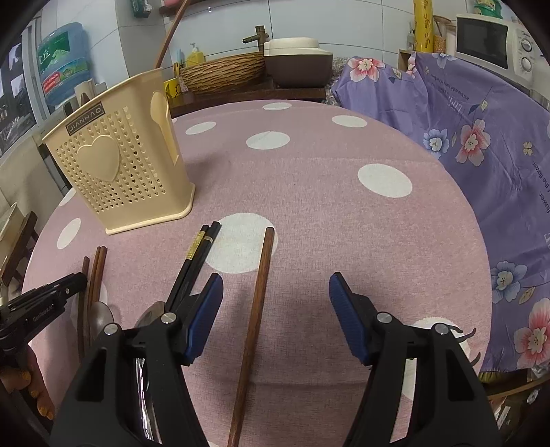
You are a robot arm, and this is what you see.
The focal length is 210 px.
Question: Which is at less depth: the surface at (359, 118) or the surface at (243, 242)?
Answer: The surface at (243, 242) sits closer.

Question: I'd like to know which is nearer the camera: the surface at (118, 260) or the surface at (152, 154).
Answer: The surface at (152, 154), by the look of it.

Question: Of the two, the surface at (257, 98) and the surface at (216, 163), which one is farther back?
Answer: The more distant is the surface at (257, 98).

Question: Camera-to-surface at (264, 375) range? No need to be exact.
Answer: Depth: 11 cm.

